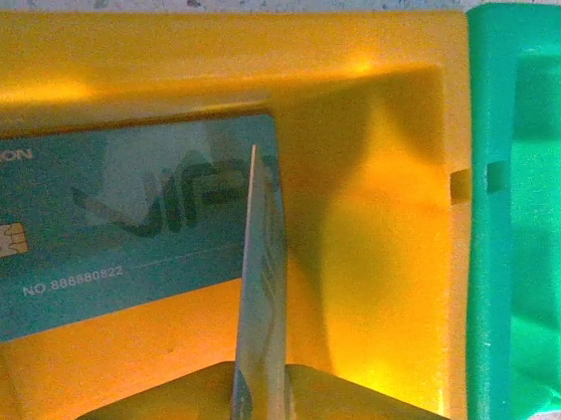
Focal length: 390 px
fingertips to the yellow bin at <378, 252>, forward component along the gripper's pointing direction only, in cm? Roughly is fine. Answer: about 2 cm
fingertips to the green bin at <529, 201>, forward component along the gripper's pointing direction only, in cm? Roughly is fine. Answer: about 10 cm
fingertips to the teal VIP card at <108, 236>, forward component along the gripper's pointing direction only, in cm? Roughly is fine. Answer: about 4 cm
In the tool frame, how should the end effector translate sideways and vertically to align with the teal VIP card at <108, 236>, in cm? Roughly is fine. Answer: 5 cm left, then 2 cm up
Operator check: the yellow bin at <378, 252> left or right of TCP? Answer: right
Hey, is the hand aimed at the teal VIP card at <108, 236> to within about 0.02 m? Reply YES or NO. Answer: NO
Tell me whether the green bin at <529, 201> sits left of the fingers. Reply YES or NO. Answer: NO
